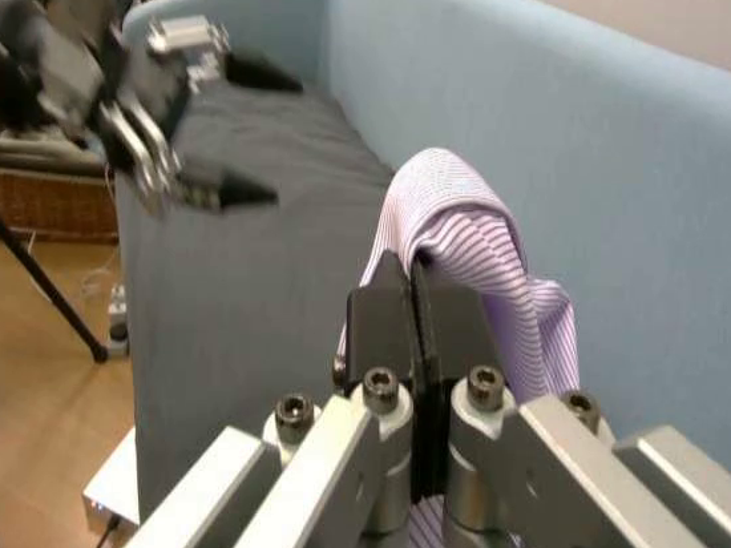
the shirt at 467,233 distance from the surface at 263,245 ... 0.616 m
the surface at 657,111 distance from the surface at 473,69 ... 0.355 m
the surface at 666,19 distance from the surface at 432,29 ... 0.441 m
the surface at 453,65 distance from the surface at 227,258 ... 0.548 m
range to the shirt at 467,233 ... 0.137 m
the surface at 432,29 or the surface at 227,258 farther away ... The surface at 432,29
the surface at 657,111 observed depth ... 0.581 m
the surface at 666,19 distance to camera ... 0.645 m
